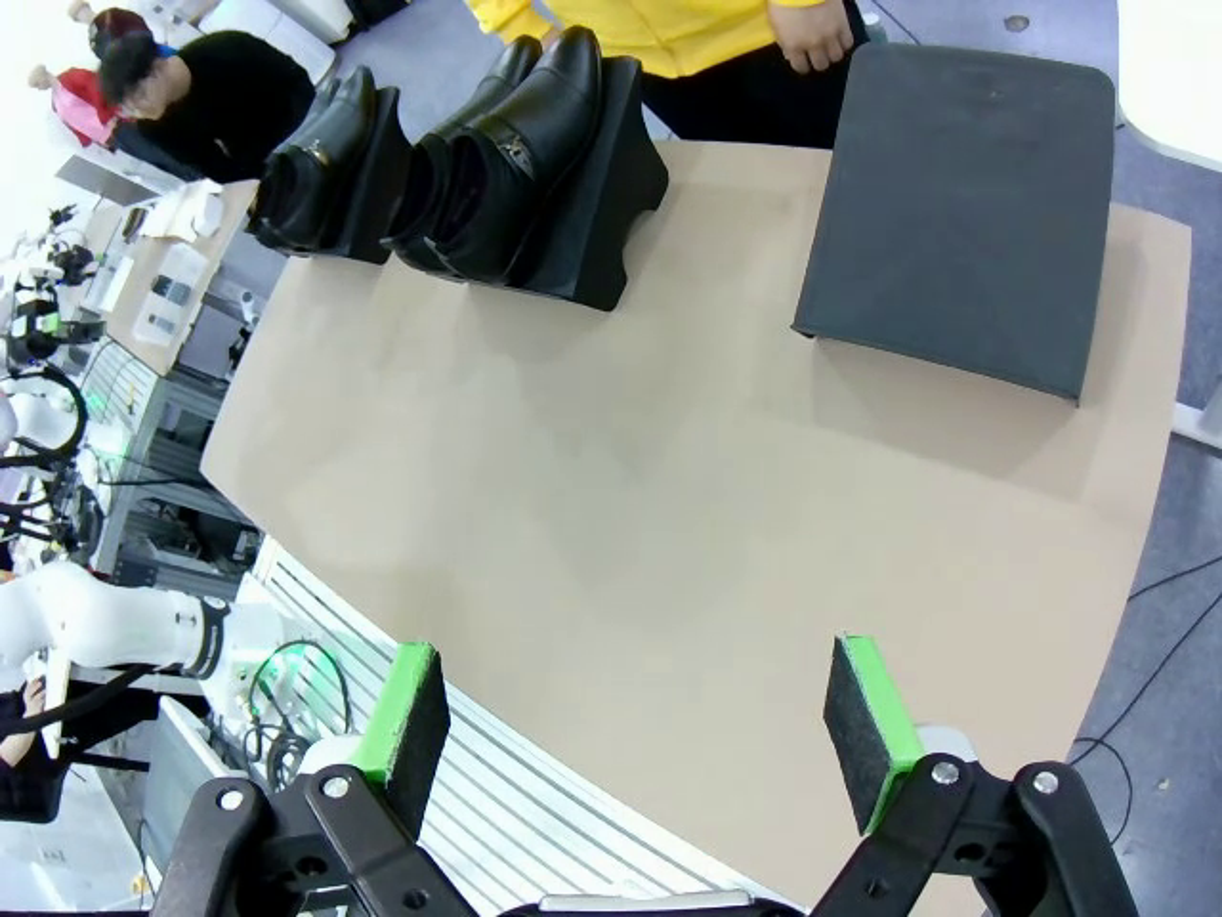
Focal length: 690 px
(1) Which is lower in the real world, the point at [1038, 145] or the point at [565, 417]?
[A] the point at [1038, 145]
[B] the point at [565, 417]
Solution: B
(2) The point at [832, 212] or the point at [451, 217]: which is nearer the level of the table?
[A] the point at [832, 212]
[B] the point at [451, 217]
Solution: A
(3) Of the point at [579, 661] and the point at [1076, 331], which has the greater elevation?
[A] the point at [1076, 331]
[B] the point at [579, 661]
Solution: A
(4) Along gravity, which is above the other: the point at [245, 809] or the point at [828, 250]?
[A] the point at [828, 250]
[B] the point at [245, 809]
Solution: B
